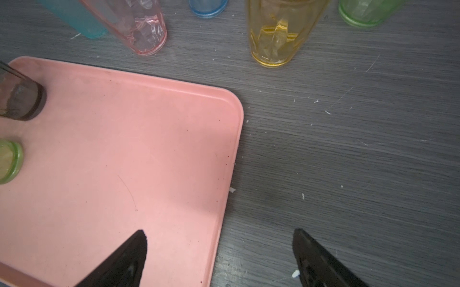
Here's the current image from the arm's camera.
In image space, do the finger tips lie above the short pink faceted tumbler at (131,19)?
no

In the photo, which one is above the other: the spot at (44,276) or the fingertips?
the fingertips

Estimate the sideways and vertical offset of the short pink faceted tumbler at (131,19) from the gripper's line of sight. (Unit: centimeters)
10.0 cm to the left, 12.5 cm up

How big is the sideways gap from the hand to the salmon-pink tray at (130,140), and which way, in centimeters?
11.8 cm to the left

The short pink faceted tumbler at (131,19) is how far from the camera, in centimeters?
18.5 cm

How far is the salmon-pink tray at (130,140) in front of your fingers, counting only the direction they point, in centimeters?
13.2 cm

